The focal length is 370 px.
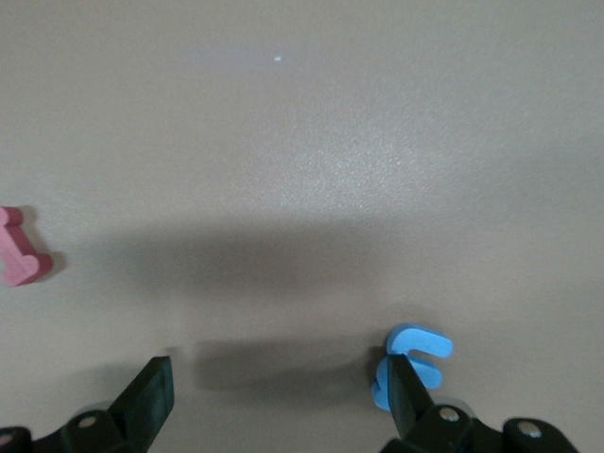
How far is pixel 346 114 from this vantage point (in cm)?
15.0

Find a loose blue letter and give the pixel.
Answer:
[416, 363]

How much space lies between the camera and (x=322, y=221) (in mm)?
151

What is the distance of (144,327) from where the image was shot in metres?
0.154

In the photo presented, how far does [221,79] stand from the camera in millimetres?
150

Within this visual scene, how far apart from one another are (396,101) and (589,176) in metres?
0.086

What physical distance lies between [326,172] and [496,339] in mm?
100

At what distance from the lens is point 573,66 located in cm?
14.8

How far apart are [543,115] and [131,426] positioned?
7.52 inches

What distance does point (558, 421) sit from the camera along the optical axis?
152 mm

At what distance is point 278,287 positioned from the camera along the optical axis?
0.501 feet

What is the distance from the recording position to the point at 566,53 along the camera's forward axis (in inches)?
5.81

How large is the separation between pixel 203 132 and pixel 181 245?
0.048 meters

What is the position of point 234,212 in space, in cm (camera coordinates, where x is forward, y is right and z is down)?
(15.2, -2.8, -0.6)

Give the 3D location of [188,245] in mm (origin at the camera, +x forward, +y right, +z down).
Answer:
(153, -47, 8)
